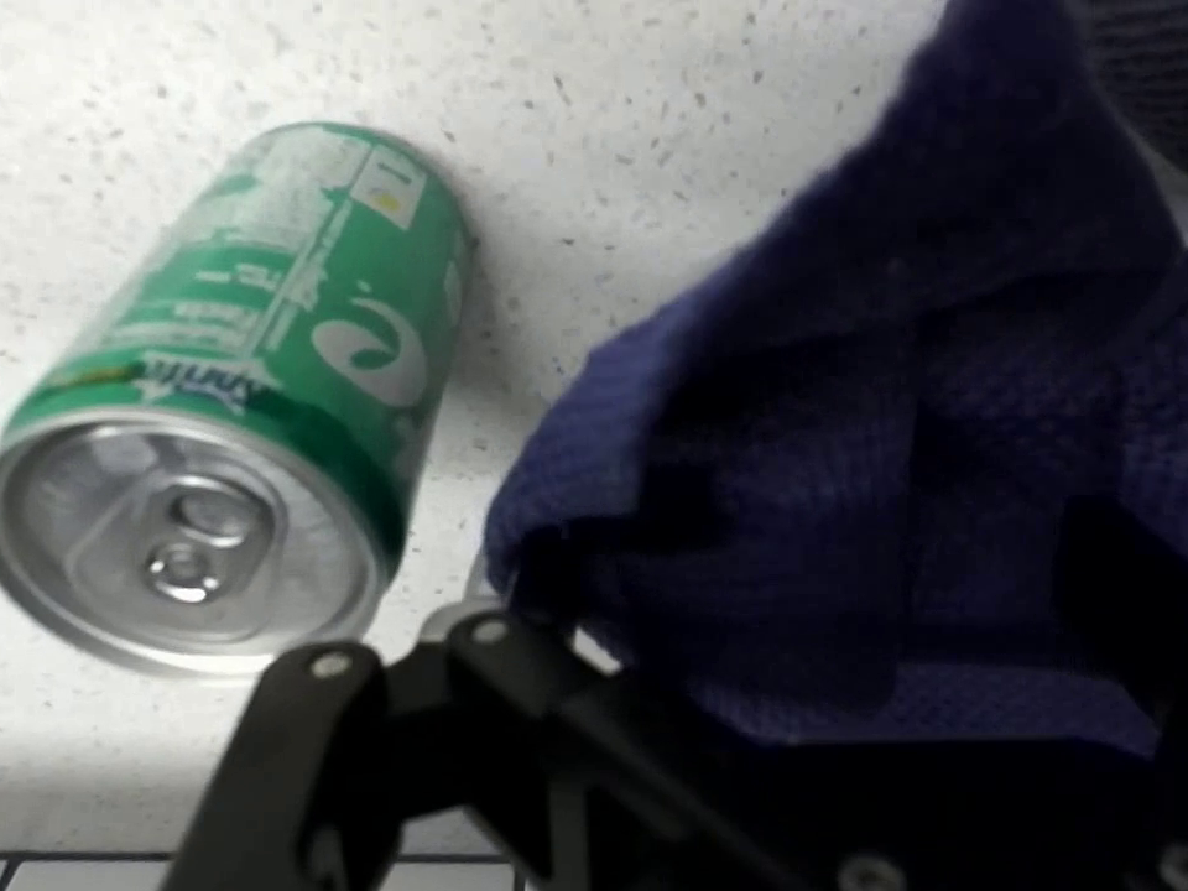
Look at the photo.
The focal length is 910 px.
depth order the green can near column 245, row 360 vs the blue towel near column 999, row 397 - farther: the blue towel
